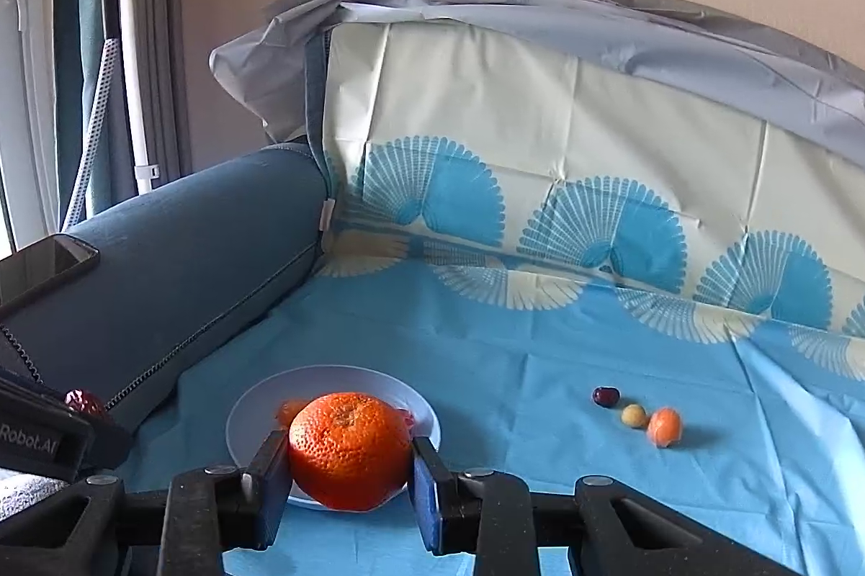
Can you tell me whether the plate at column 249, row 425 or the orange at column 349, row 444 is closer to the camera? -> The orange
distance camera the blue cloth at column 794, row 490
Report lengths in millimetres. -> 402 millimetres
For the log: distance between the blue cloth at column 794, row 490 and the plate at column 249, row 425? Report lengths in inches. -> 22.6 inches
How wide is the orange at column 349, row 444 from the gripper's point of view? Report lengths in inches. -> 1.2 inches
